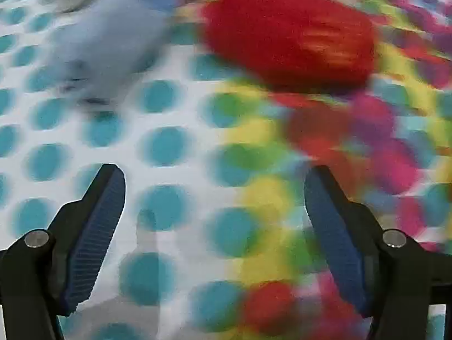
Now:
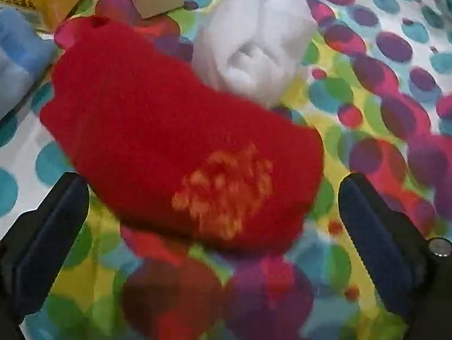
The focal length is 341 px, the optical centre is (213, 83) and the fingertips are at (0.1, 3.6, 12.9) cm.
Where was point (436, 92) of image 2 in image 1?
[437, 2]
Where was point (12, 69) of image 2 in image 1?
[158, 12]
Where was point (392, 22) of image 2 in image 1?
out of view
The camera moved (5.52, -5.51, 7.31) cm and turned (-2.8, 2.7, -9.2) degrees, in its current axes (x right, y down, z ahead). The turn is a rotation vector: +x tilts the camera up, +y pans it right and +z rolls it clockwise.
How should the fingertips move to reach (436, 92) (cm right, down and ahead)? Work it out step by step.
Match in image 1: (437, 2)
Lens distortion: too large to triangulate
Estimated depth ~ 17.6 cm
Right of the camera ~ 13.6 cm
Down from the camera ~ 0.5 cm
Offset = (right, down, depth) - fingertips = (13.6, 0.5, 17.6) - (0.1, 3.6, 12.9) = (13.5, -3.1, 4.7) cm
If I closed now, would that point be between the fingertips? no
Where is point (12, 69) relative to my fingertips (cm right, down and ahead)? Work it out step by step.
Match in image 1: (158, 12)
Lens distortion: too large to triangulate
Estimated depth ~ 13.5 cm
Right of the camera ~ -9.1 cm
Down from the camera ~ -0.6 cm
Offset = (right, down, depth) - fingertips = (-9.1, -0.6, 13.5) - (0.1, 3.6, 12.9) = (-9.2, -4.2, 0.6) cm
If I closed now, would that point be between the fingertips? no
